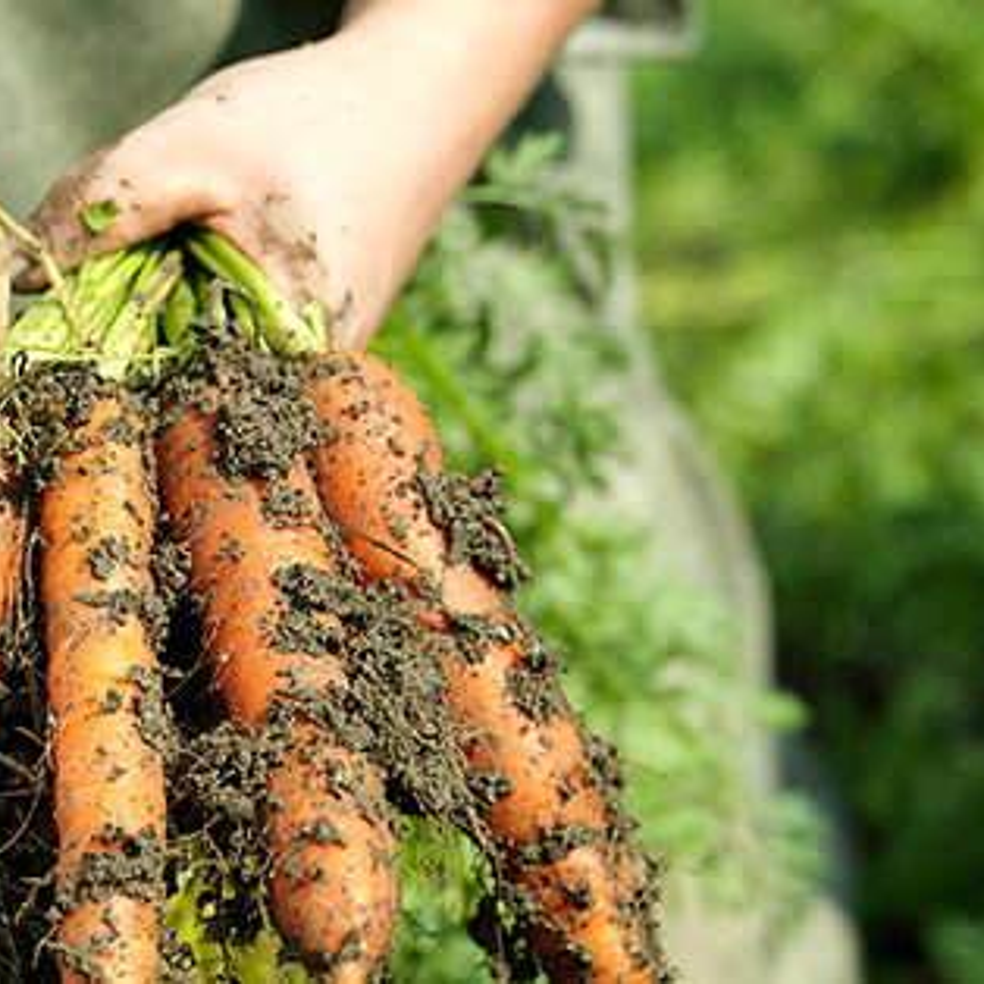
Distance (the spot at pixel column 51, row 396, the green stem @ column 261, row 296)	65 mm
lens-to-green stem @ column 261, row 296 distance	463 mm
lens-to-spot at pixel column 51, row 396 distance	452 mm
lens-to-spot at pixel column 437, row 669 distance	459 mm
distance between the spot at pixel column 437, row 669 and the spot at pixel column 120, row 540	95 mm
